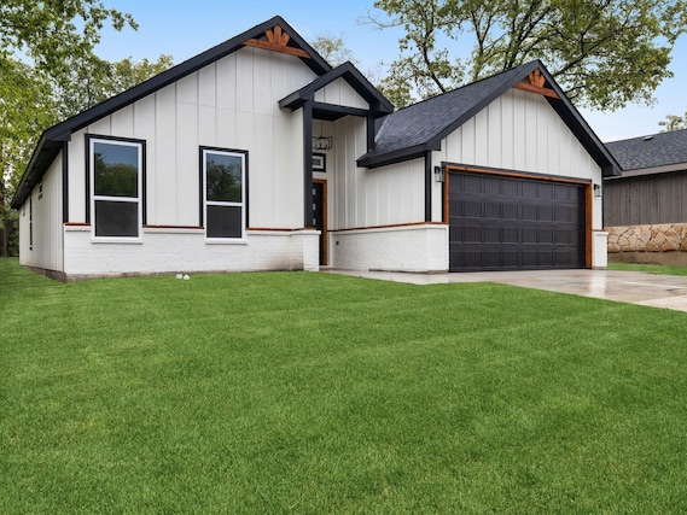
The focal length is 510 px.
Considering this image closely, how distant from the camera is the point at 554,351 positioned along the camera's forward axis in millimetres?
4365

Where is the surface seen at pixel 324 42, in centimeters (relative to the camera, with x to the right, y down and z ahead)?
(-120, -1318, 3112)

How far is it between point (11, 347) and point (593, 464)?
444 cm

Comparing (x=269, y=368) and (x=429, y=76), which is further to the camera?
(x=429, y=76)

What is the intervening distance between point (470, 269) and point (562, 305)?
5.43m

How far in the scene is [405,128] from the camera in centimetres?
1294

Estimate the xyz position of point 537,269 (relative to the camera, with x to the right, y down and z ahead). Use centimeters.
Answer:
(489, 30, 1295)

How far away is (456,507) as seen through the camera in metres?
2.11

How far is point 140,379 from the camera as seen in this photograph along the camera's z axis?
3.54 m

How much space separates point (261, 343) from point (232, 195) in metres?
7.31

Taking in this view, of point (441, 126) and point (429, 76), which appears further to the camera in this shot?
point (429, 76)

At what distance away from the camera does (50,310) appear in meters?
6.03

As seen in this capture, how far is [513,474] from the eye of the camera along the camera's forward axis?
7.84 ft

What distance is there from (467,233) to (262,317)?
738 centimetres

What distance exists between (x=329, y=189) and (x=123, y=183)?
5296 millimetres

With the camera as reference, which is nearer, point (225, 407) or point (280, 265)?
point (225, 407)

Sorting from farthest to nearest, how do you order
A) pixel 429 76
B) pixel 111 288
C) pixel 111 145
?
pixel 429 76, pixel 111 145, pixel 111 288

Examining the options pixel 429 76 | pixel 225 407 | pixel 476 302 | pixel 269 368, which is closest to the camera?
pixel 225 407

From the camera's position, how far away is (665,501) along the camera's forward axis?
86.8 inches

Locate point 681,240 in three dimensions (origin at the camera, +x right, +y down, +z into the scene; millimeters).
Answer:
(11287, -566, 17317)

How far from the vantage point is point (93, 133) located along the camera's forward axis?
9.77 m

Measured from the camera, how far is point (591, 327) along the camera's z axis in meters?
5.24

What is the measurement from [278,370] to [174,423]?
1.05 m
